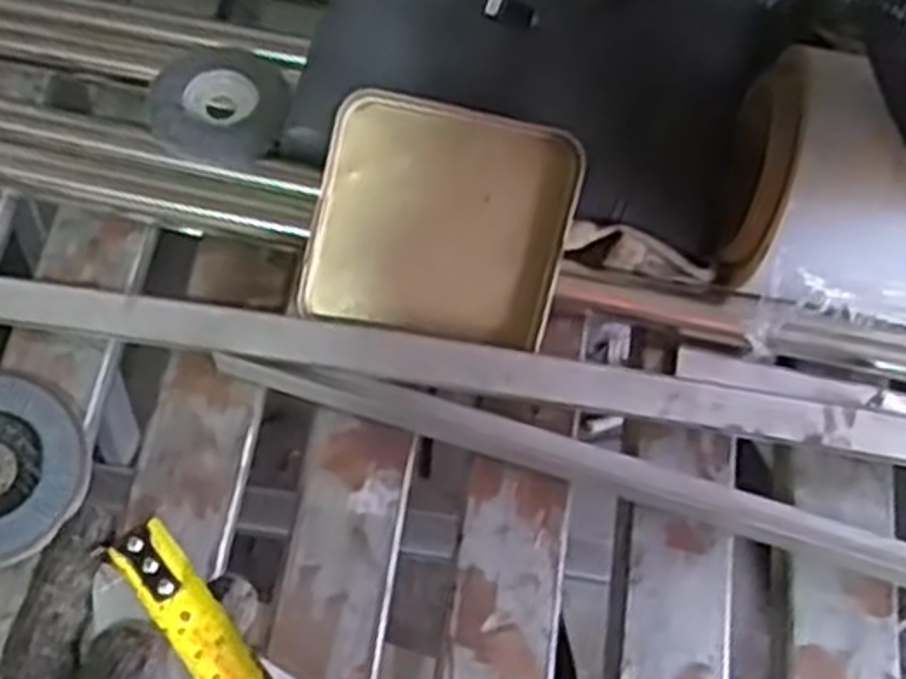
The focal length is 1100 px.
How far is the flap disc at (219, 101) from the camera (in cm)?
56.2
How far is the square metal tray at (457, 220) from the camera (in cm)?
52.7
